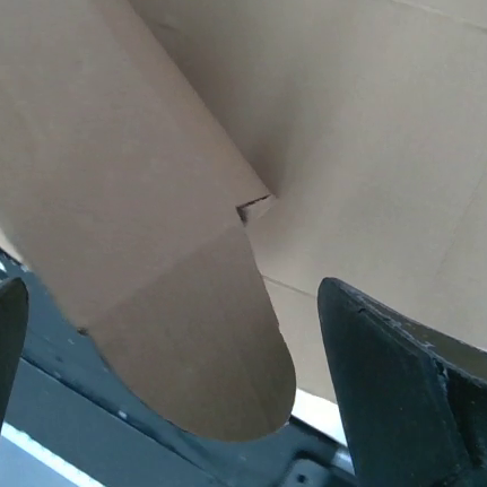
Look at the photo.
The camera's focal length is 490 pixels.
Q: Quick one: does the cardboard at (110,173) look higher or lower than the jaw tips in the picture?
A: higher
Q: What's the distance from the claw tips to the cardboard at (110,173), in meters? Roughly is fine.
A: 0.04 m
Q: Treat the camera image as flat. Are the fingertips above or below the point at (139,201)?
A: below
